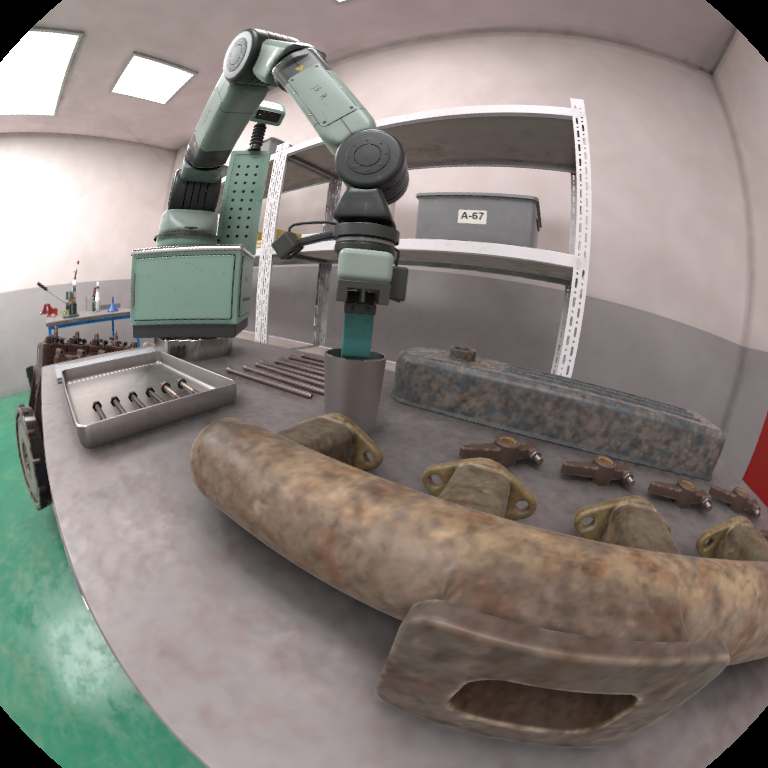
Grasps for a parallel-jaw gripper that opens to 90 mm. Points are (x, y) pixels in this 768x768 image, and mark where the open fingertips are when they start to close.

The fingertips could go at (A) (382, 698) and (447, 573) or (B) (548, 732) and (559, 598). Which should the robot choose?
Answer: B

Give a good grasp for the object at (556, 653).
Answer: [[587, 710], [593, 620]]

